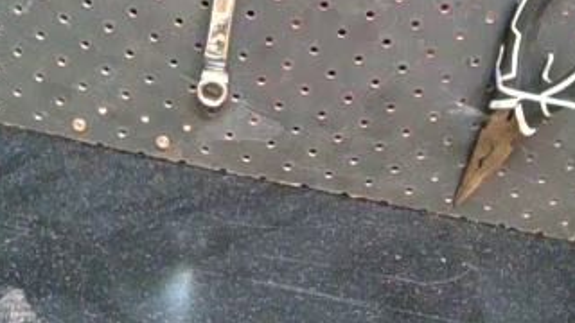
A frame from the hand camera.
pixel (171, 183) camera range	356 mm
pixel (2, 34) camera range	338 mm
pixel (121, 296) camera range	284 mm
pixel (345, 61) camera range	333 mm
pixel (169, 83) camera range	347 mm
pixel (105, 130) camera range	365 mm
